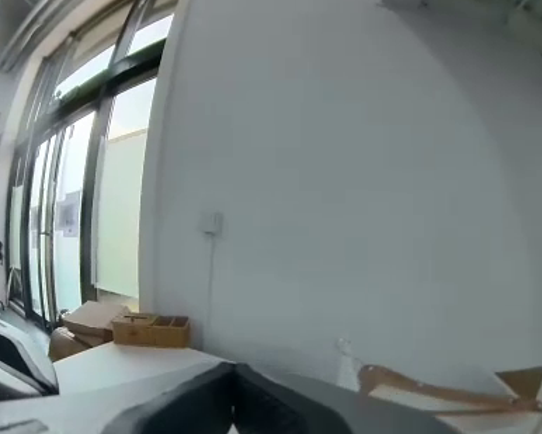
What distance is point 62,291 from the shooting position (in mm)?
1381

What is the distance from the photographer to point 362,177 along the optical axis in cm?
75.1

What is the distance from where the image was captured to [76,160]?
1.519m

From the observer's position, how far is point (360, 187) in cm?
74.8

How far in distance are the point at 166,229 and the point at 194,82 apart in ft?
2.440

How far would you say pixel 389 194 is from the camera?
72.7 centimetres

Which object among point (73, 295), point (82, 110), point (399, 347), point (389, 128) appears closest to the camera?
point (399, 347)

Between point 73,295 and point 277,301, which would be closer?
point 277,301

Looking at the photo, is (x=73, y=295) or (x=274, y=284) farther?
(x=73, y=295)

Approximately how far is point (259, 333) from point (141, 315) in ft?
1.663

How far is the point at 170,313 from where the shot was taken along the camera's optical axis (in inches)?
31.79

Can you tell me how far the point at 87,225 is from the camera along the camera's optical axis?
132.5 cm

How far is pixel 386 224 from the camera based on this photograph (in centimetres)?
71.4

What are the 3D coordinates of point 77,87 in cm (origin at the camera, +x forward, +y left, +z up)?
(157.2, 192.5, 150.0)

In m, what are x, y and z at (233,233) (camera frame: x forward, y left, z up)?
(0.808, 0.143, -0.063)

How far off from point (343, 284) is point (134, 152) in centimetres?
161.6

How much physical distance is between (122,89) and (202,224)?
1742 millimetres

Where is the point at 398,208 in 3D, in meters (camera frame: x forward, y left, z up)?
(0.715, -0.444, 0.041)

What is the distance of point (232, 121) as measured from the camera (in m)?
0.877

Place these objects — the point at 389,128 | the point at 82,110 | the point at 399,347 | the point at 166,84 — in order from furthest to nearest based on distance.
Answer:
the point at 82,110
the point at 166,84
the point at 389,128
the point at 399,347

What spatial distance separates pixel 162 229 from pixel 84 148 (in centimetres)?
155.1

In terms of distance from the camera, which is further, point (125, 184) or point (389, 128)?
point (125, 184)

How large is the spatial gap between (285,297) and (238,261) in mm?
225
